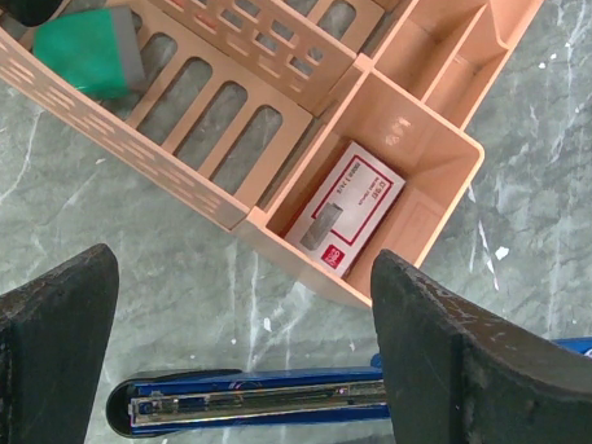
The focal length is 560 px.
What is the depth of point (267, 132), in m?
0.32
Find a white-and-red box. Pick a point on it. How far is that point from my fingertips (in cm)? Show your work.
Where the fingertips would meet: pixel (242, 256), depth ≈ 14.9 cm
White-and-red box: pixel (345, 210), depth ≈ 30.0 cm
Forward = object depth - fingertip depth = 30.0 - 14.9 = 15.1 cm
Right of the fingertips ≈ 4.9 cm
Down from the fingertips ≈ -0.7 cm
Straight-line distance = √(forward² + right² + down²) = √(15.1² + 4.9² + (-0.7)²) = 15.9 cm
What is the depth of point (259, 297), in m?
0.30
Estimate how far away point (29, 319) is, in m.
0.09
